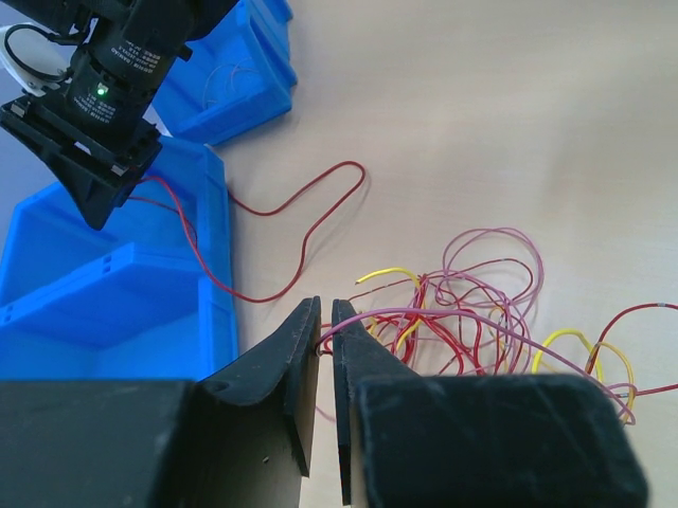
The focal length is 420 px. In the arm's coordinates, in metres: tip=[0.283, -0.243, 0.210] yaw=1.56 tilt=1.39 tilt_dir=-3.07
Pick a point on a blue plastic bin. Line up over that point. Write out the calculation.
Blue plastic bin: at (117, 302)
Spot straight below the gripper: (453, 391)
Error right in the image ~ -0.290 m
Error up in the image ~ 0.095 m
Image right, in the arm's axes = (cos(yaw), sin(yaw)) = (cos(1.56), sin(1.56)) = (0.011, 1.000)
Image up, in the arm's axes = (-sin(yaw), cos(yaw)) = (-1.000, 0.011)
Move = error right * image right + error up * image up = -0.290 * (0.011, 1.000) + 0.095 * (-1.000, 0.011) = (-0.098, -0.289) m
Target = tip + move = (0.283, -0.243) + (-0.098, -0.289) = (0.185, -0.532) m
Distance to move = sqrt((-0.098)**2 + (-0.289)**2) = 0.305 m
Lined up to begin with (within 0.02 m)? 0.305 >= 0.02, so no
